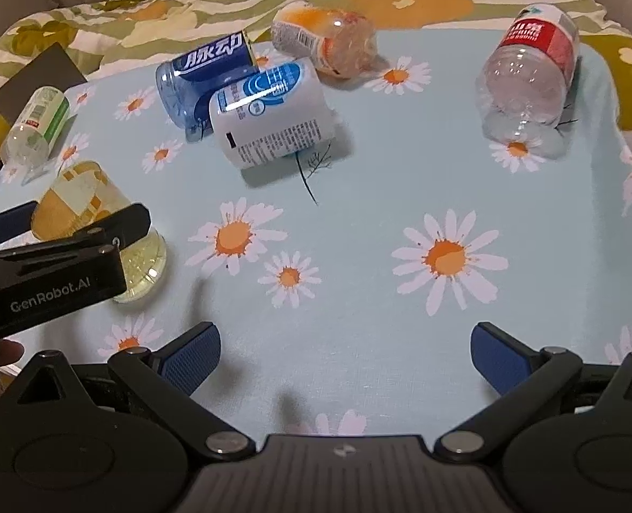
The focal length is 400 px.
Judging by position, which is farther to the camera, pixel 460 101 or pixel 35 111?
pixel 35 111

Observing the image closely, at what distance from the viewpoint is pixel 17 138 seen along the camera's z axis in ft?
1.16

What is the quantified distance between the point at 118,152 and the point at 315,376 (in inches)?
11.68

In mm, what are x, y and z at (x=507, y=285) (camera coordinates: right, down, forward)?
(102, 17, 198)

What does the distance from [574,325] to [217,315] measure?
0.656 ft

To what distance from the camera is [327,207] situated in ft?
0.83

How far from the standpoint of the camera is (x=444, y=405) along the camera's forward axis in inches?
6.92

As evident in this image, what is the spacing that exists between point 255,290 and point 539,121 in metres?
0.22

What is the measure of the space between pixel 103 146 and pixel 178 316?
0.795ft

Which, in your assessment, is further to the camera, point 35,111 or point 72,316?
point 35,111

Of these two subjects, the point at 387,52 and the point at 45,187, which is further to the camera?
the point at 45,187

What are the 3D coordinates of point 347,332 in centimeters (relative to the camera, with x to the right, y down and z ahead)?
(1.6, 4.0, 20.8)

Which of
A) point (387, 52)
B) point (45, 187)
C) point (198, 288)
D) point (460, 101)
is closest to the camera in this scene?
point (198, 288)

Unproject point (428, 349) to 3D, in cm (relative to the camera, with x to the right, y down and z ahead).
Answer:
(5.6, 4.7, 19.3)

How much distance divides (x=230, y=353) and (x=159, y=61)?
899 millimetres

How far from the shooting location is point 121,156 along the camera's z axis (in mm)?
348

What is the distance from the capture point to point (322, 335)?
0.692 ft

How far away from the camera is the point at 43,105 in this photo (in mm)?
376

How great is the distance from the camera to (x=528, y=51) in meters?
0.21

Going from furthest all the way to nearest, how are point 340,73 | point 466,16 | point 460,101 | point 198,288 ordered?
point 466,16
point 340,73
point 460,101
point 198,288

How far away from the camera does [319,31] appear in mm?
285

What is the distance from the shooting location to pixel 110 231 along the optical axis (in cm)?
17.5

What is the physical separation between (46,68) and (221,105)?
869 millimetres
